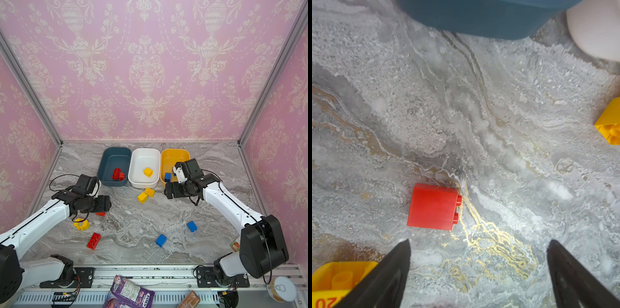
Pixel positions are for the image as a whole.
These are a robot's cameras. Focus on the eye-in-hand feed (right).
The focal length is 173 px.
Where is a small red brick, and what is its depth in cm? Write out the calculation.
Pixel: (433, 209)
Edges: (410, 204), (456, 211)
Apparent size = √((456 − 410)² + (211 − 204)²) = 47 px
True size ≈ 3.9 cm
Distance from the camera = focal length × true size / apparent size = 173 × 3.9 / 47 = 14.4 cm
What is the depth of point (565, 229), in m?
0.195
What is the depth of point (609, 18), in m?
0.133
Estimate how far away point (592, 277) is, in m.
0.067
